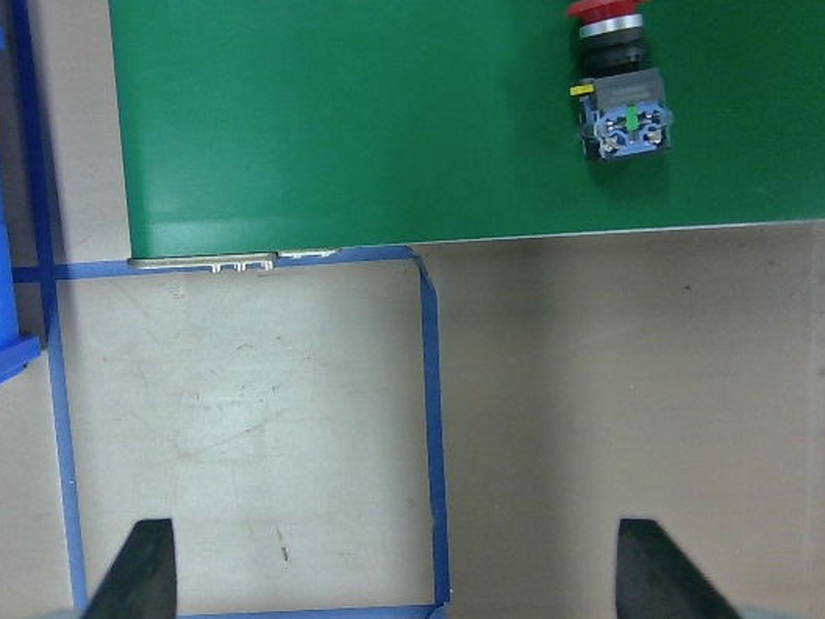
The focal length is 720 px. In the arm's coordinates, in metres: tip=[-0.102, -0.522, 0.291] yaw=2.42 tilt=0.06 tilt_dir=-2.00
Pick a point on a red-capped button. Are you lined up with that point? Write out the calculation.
Red-capped button: pixel (617, 3)
Where the gripper would land: (377, 335)
Error right in the image ~ 0.120 m
Error up in the image ~ 0.175 m
Image right, in the arm's axes = (cos(yaw), sin(yaw)) = (cos(2.42), sin(2.42)) = (-0.751, 0.661)
Image up, in the arm's axes = (-sin(yaw), cos(yaw)) = (-0.661, -0.751)
Move = error right * image right + error up * image up = 0.120 * (-0.751, 0.661) + 0.175 * (-0.661, -0.751) = (-0.206, -0.052) m
Goal = tip + move = (-0.102, -0.522) + (-0.206, -0.052) = (-0.308, -0.574) m
Length of the move = sqrt((-0.206)**2 + (-0.052)**2) = 0.212 m
Lined up (within 0.02 m)? 0.212 >= 0.02, so no
